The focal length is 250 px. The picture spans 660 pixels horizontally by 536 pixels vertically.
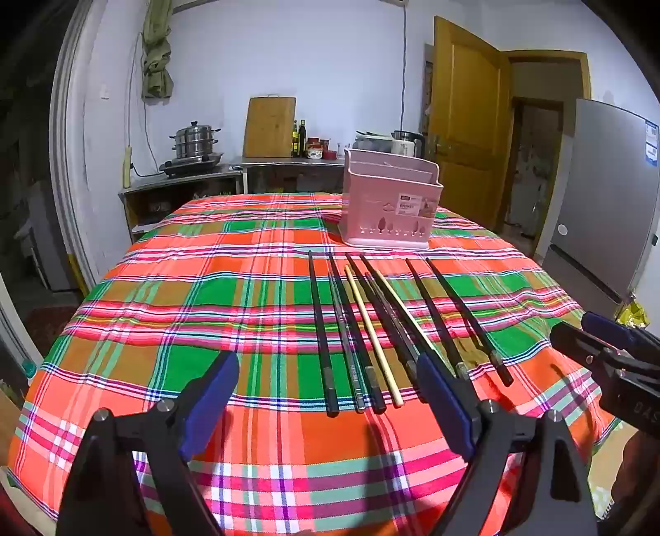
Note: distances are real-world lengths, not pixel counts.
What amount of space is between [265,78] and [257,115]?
0.293 metres

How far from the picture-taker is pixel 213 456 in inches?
4.48

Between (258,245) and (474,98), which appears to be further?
(474,98)

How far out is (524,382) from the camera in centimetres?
15.6

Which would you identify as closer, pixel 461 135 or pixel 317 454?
pixel 317 454

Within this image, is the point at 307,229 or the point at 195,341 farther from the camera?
the point at 307,229

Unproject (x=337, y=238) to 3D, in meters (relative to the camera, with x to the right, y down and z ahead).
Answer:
(0.018, -0.072, 0.400)

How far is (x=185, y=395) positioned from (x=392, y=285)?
257 millimetres

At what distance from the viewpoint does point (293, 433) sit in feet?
0.448

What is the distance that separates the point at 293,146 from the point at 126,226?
3.855 ft

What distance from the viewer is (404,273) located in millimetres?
317

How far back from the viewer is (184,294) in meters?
0.249

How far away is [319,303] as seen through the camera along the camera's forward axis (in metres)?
0.255

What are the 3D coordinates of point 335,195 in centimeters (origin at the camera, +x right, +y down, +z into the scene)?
(2.5, -23.7, 65.9)

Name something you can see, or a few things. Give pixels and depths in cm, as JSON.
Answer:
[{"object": "table", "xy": [165, 289], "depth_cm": 25.2}]

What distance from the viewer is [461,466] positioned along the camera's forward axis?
111mm

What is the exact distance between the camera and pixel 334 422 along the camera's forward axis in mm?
147

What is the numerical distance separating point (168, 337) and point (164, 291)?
0.082m
